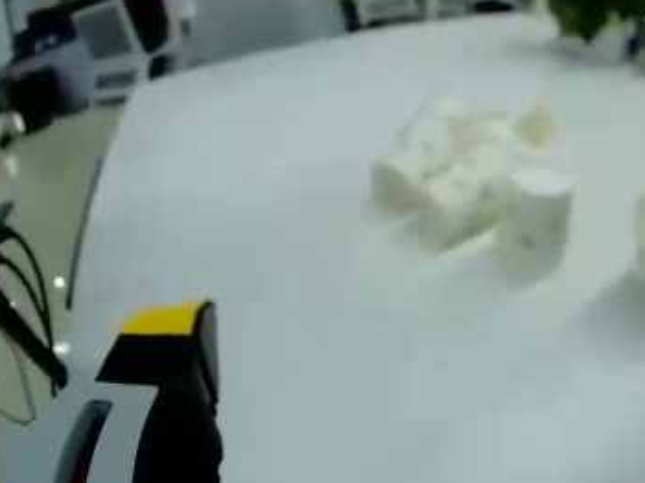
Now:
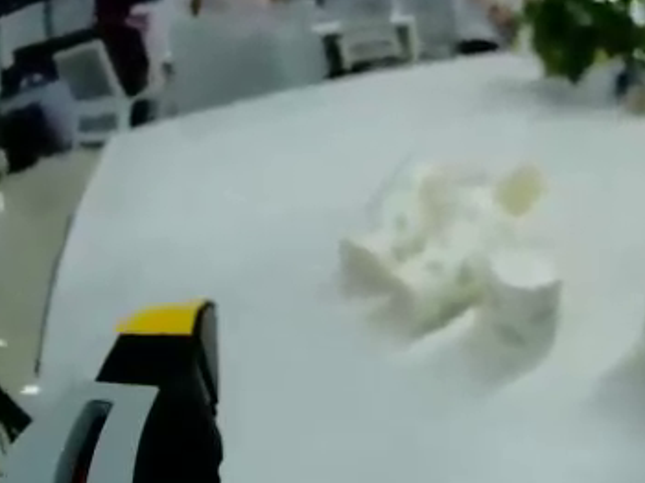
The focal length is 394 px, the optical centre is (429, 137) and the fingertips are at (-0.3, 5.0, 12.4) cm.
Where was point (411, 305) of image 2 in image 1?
[437, 219]
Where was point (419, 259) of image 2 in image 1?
[446, 177]
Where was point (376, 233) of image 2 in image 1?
[406, 153]
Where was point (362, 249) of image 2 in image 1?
[392, 169]
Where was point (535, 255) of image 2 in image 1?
[551, 172]
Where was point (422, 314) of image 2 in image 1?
[447, 229]
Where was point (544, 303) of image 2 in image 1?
[558, 212]
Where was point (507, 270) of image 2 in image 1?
[527, 180]
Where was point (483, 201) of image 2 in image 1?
[503, 131]
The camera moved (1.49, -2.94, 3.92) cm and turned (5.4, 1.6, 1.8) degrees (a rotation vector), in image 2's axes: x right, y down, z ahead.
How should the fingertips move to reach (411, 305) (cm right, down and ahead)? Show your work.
In image 1: (437, 219)
Lens distortion: too large to triangulate
Depth by eye: about 29.3 cm
Right of the camera: about -1.4 cm
Down from the camera: about 13.3 cm
Offset = (right, down, depth) - fingertips = (-1.4, 13.3, 29.3) - (-0.3, 5.0, 12.4) = (-1.1, 8.3, 16.9) cm
Between the fingers? no
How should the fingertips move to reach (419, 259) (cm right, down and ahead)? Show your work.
In image 1: (446, 177)
Lens distortion: too large to triangulate
Depth by eye: about 30.9 cm
Right of the camera: about -0.8 cm
Down from the camera: about 9.9 cm
Offset = (right, down, depth) - fingertips = (-0.8, 9.9, 30.9) - (-0.3, 5.0, 12.4) = (-0.5, 4.9, 18.5) cm
Between the fingers? no
